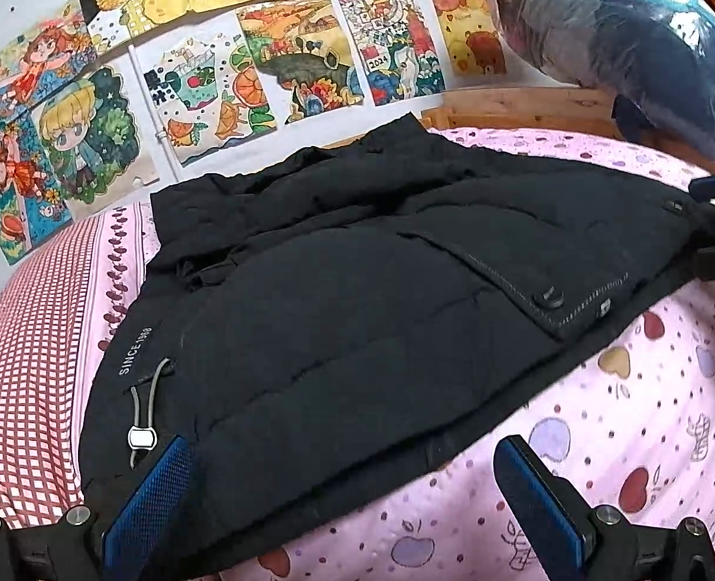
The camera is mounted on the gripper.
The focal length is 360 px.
Which object lies further away from the lens, the spot at pixel (188, 454) or the spot at pixel (516, 422)?
A. the spot at pixel (188, 454)
B. the spot at pixel (516, 422)
Answer: B
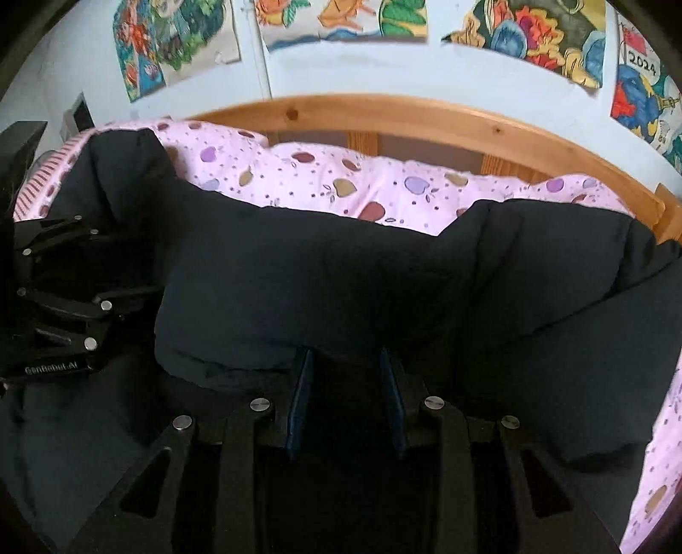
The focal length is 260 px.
Which object lies further away from the lens, the spot at pixel (277, 133) or the spot at pixel (157, 151)?
A. the spot at pixel (277, 133)
B. the spot at pixel (157, 151)
Answer: A
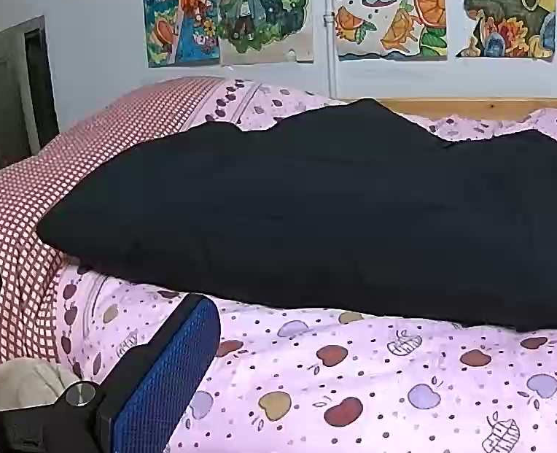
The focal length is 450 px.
Which object lies further away from the lens, the spot at pixel (334, 60) or the spot at pixel (375, 155)?
A. the spot at pixel (375, 155)
B. the spot at pixel (334, 60)
Answer: B
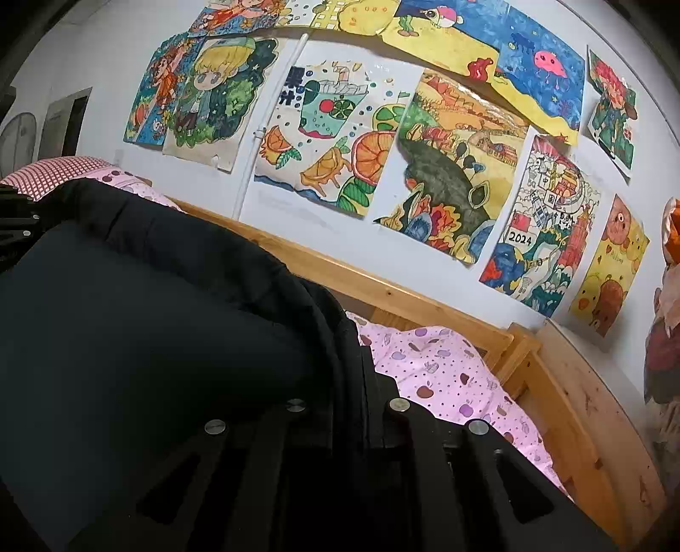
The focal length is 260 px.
Which object lies further away from the lens, the spot at pixel (254, 225) or the spot at pixel (415, 340)?
A. the spot at pixel (254, 225)
B. the spot at pixel (415, 340)
Answer: A
